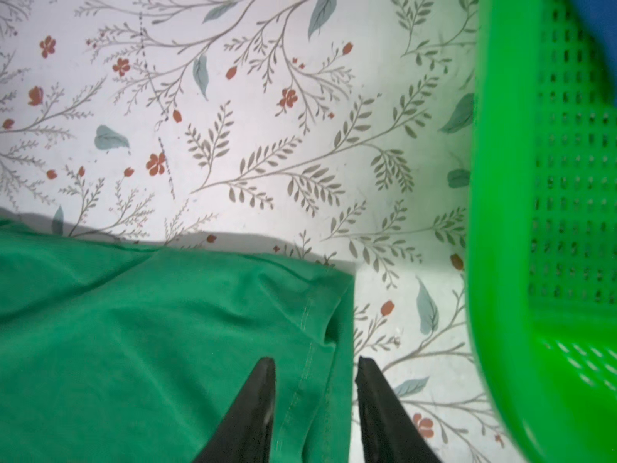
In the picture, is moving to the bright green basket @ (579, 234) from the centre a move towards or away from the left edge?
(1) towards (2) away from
2
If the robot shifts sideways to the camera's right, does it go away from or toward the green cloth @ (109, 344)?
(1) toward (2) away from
2
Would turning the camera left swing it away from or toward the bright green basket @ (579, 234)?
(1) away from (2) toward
1
